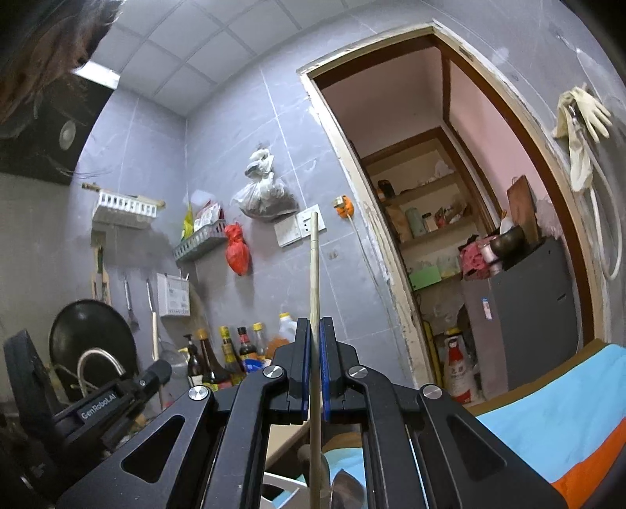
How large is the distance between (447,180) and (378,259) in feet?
5.159

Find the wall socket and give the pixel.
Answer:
(311,223)

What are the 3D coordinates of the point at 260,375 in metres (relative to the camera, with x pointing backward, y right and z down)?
(-0.081, -0.019, 0.042)

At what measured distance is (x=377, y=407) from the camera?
6.2 centimetres

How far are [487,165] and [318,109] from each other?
127.9cm

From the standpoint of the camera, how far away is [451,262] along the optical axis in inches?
65.85

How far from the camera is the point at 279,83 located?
883mm

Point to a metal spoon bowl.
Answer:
[346, 490]

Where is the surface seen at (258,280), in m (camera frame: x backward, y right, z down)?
(-0.826, -0.182, 0.068)

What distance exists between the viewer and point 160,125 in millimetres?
982

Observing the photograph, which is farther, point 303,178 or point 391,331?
point 303,178

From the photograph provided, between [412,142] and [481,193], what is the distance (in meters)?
0.732

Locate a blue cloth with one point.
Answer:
[548,415]

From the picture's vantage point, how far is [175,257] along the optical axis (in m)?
0.894

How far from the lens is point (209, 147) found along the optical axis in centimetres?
103.5

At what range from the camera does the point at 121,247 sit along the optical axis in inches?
26.58

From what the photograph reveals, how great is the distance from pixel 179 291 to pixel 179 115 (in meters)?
1.154

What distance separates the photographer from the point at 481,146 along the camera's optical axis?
1186mm

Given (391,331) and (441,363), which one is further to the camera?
(441,363)

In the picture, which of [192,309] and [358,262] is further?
[192,309]
